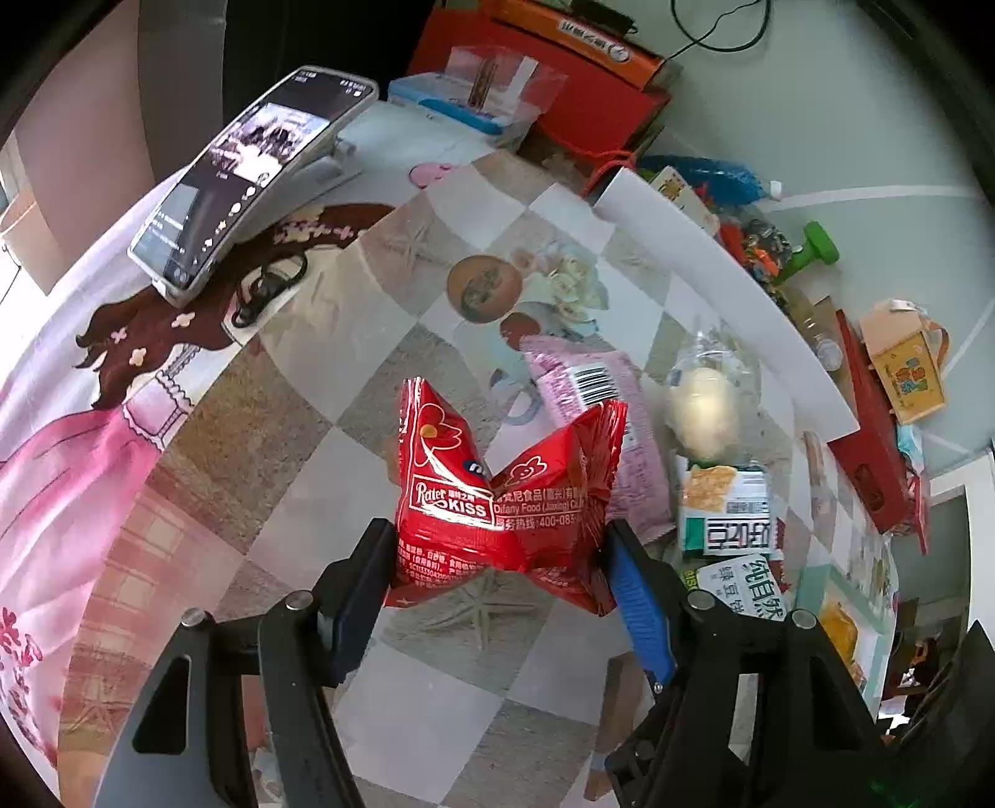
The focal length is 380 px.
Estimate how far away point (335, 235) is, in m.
0.181
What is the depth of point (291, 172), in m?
0.147
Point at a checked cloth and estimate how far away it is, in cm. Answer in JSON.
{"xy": [298, 423], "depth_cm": 14.1}
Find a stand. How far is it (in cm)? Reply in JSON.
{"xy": [334, 164], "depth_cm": 19.7}
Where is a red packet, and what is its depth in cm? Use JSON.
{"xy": [497, 497], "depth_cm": 9.0}
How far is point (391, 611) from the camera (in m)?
0.137
